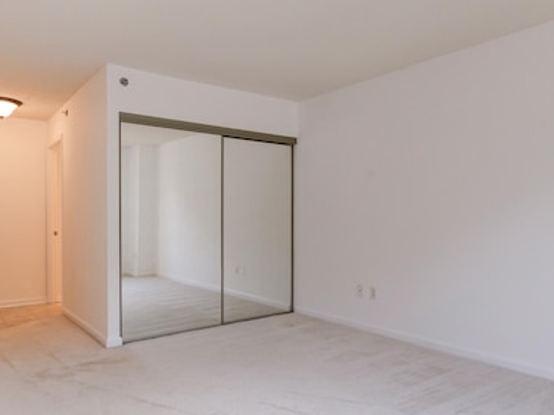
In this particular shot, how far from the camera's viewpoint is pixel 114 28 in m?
3.49

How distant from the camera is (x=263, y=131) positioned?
529cm

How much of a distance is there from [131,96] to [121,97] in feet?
0.32

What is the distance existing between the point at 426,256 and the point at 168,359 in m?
2.36

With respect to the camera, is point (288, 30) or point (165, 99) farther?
point (165, 99)

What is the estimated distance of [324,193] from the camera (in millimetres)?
5188

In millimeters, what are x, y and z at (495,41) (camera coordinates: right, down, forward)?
(1694, -1273, 3550)

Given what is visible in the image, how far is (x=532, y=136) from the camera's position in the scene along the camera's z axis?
330 cm

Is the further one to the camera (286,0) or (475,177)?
(475,177)

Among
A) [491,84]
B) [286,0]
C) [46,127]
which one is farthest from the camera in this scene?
[46,127]

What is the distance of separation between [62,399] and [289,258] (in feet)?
10.0

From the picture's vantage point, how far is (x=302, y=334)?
4470 mm

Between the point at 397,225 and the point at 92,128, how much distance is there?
9.96 feet

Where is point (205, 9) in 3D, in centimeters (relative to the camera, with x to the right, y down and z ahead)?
(-45, -128, 317)

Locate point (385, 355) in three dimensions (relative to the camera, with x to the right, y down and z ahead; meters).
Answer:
(0.91, 1.25, 3.76)

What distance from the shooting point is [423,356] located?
3.70 m

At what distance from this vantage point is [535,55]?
330 centimetres

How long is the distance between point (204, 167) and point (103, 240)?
1277 mm

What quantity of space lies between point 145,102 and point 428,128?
8.45ft

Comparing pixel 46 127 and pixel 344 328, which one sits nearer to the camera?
pixel 344 328

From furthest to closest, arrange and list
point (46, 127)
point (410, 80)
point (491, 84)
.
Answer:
point (46, 127) > point (410, 80) > point (491, 84)

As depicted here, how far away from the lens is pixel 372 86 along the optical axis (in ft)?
15.3

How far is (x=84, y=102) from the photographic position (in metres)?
4.83
